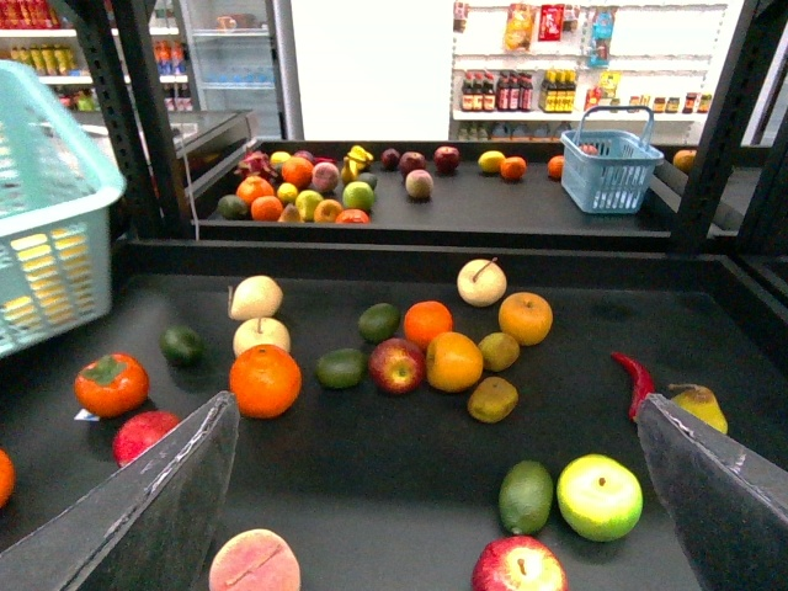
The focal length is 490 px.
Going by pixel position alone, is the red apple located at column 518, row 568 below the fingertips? yes
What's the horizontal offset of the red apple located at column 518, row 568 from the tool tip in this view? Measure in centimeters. right by 10.2 centimeters
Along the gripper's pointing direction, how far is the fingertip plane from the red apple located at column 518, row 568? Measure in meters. 0.178 meters
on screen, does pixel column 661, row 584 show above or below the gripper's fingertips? below
